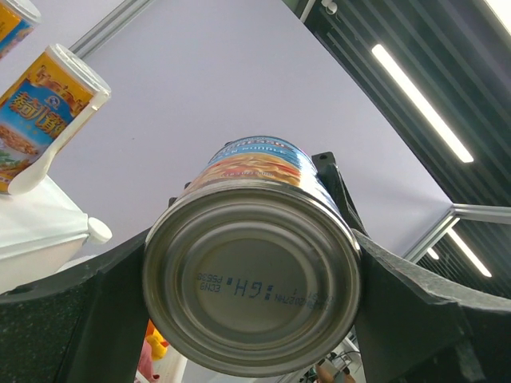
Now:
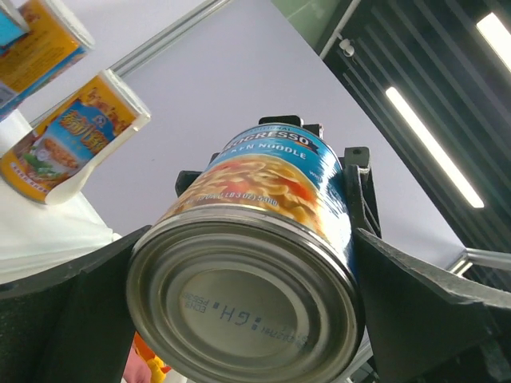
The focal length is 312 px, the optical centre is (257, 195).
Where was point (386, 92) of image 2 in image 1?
[372, 49]
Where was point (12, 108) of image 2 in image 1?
out of view
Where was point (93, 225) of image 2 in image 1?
[66, 211]
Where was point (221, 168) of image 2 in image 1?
moved
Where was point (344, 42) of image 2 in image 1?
[326, 0]
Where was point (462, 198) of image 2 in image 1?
[452, 153]
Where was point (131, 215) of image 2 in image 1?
[116, 197]
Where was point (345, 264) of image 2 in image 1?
moved
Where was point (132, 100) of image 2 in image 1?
[85, 76]
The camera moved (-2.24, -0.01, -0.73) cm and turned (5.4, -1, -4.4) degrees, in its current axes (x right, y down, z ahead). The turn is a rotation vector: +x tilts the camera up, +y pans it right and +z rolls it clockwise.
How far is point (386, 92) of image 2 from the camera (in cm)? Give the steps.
Match in image 1: (372, 49)
Lens distortion: small
Corrected for the turn = (372, 49) rotated by (-5.4, 1, 4.4) degrees = (383, 92)
Parallax in x = 383 − 386 = -3 px, too small to triangulate
Depth ≈ 244.6 cm
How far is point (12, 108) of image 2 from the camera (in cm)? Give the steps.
Match in image 1: out of view, so can't triangulate
Depth ≈ 33.9 cm
